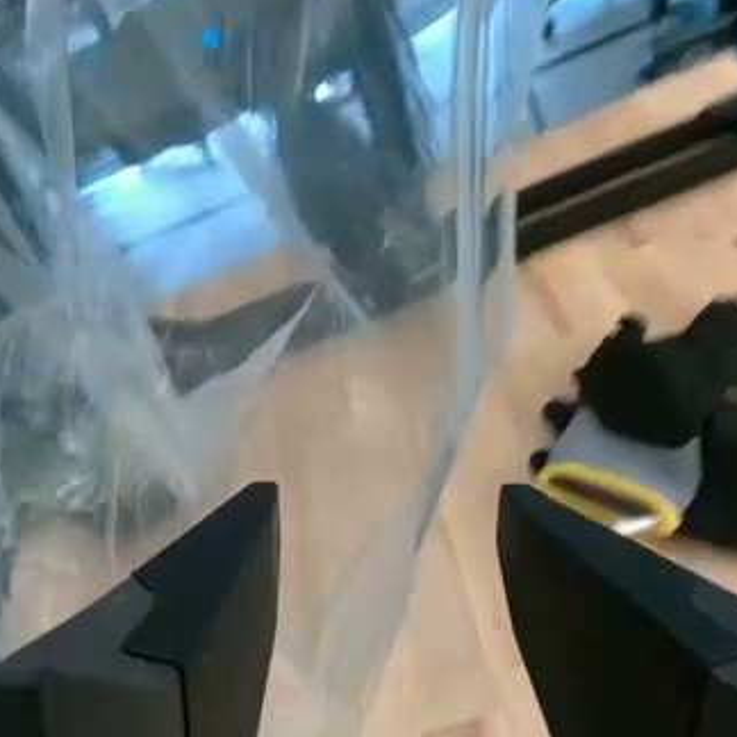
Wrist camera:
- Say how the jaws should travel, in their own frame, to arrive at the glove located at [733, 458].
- 202 millimeters right; 112 millimeters down; 250 millimeters forward
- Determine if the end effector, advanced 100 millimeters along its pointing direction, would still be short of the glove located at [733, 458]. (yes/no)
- yes
